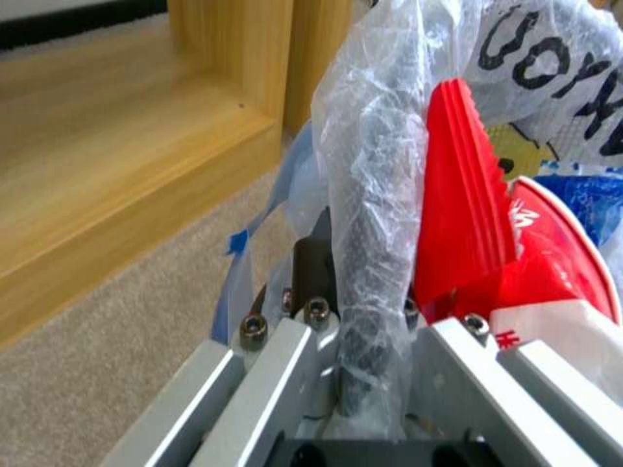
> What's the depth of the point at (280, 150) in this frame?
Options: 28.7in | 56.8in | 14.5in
28.7in
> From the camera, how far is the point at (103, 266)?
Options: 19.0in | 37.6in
19.0in
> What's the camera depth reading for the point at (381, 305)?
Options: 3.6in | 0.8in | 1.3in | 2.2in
3.6in
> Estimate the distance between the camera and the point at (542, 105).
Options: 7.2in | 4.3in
7.2in
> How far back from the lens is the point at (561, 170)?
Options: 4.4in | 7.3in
7.3in
